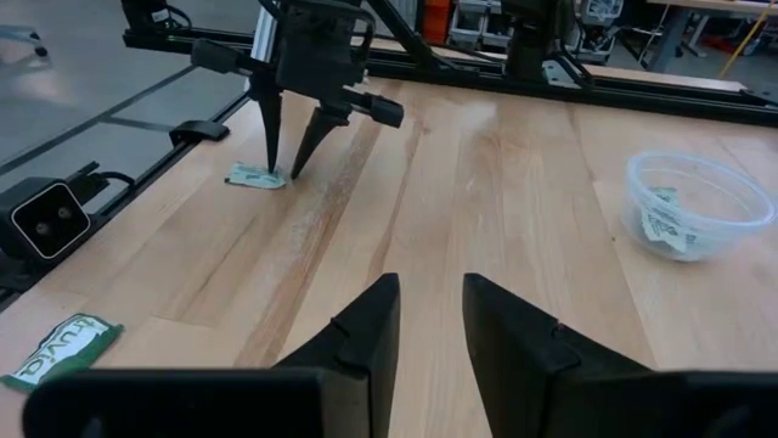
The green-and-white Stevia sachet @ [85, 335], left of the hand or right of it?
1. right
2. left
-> 2
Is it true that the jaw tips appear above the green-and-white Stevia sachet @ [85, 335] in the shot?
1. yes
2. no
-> 1
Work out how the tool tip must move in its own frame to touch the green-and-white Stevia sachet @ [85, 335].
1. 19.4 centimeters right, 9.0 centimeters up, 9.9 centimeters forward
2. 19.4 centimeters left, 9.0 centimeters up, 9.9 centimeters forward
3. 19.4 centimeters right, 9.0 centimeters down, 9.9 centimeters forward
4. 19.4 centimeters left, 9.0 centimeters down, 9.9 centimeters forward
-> 4
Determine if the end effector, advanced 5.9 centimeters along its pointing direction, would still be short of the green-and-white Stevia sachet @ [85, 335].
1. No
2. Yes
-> 2
